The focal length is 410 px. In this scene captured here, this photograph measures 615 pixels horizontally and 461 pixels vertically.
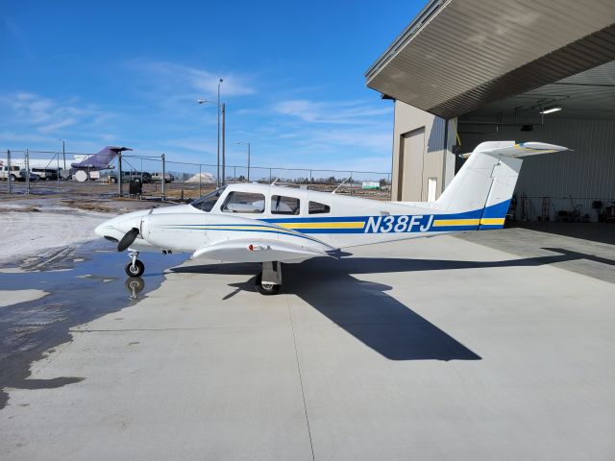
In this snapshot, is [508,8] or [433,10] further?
[433,10]

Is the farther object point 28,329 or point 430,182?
point 430,182

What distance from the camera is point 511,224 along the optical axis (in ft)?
71.8

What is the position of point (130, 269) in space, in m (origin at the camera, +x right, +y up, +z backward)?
(-3.76, -0.83, -8.72)

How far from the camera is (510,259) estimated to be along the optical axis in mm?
11859

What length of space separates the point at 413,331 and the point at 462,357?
0.94 metres

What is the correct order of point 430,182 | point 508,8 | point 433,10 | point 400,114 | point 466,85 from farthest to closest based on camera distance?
1. point 400,114
2. point 430,182
3. point 466,85
4. point 433,10
5. point 508,8

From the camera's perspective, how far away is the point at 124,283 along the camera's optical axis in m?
8.20

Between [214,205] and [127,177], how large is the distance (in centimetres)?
5693

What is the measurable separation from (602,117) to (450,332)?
2310 cm

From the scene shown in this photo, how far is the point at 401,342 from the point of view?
5.53m

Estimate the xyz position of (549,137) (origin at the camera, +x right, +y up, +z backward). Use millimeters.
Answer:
(13784, 5289, -23422)

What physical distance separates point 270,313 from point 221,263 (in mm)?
4035

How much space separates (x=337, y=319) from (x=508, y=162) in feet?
20.3

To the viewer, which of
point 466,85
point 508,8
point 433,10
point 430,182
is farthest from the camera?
point 430,182

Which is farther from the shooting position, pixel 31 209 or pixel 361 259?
pixel 31 209

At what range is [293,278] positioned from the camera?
9.12m

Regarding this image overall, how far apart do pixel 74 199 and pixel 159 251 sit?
22865 millimetres

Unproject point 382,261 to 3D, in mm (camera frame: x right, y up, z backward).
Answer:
(2078, -860, -11312)

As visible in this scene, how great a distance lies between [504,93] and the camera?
14000mm

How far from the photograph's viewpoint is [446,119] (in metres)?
17.8

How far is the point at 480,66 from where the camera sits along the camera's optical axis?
41.0 feet

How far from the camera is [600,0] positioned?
26.8 feet
